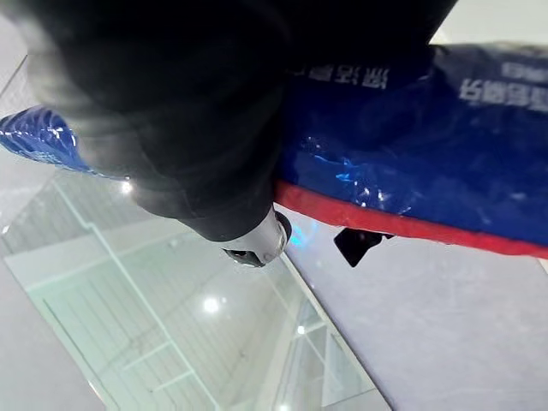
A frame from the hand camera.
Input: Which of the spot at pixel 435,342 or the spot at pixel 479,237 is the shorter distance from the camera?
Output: The spot at pixel 479,237
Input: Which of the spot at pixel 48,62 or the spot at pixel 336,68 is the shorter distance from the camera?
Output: The spot at pixel 48,62
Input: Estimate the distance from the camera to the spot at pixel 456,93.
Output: Approx. 2.4 in
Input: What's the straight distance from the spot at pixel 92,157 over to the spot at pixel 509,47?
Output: Approx. 4.0 in
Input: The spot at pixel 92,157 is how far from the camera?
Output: Approx. 2.4 in
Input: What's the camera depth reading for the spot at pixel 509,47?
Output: Approx. 2.4 in
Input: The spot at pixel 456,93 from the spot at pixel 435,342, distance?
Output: Approx. 18.9 in
